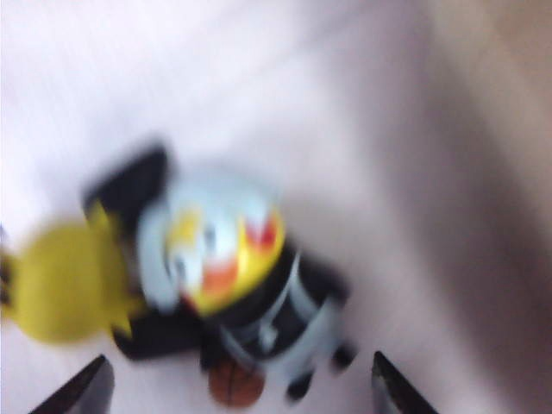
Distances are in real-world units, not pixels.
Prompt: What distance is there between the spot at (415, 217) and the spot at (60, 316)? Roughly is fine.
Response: 10 cm

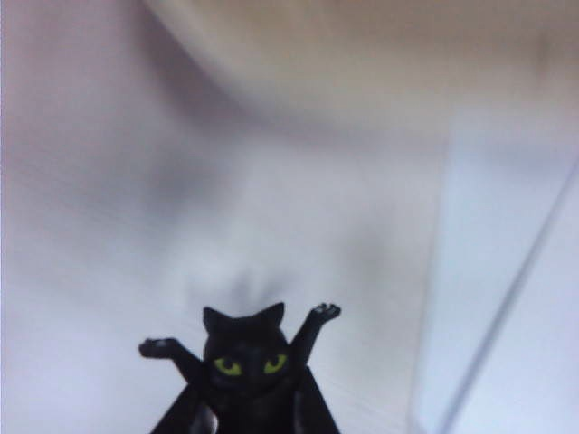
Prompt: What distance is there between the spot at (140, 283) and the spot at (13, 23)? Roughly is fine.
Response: 10 cm

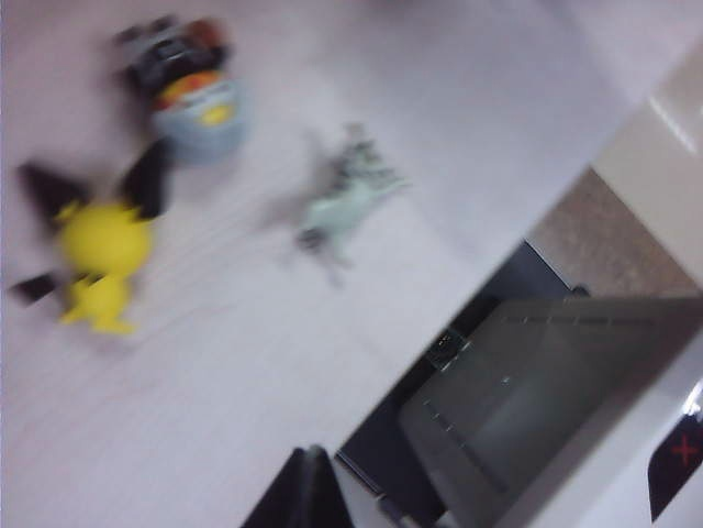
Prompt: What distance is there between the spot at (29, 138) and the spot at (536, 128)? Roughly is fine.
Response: 24 cm

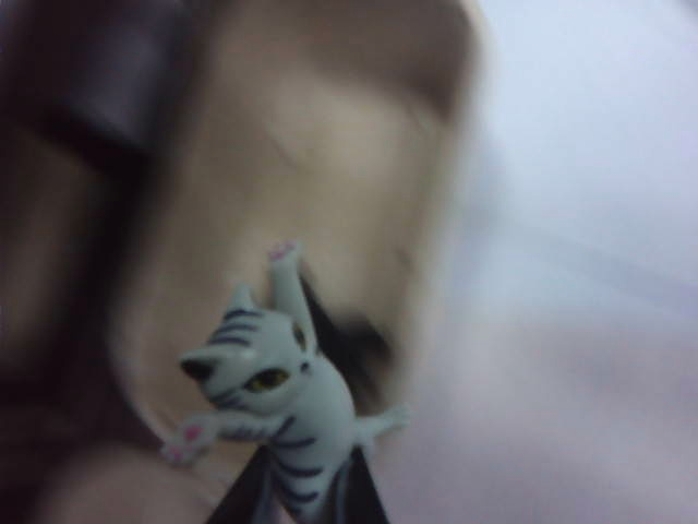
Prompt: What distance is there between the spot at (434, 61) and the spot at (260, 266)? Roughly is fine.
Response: 12 cm

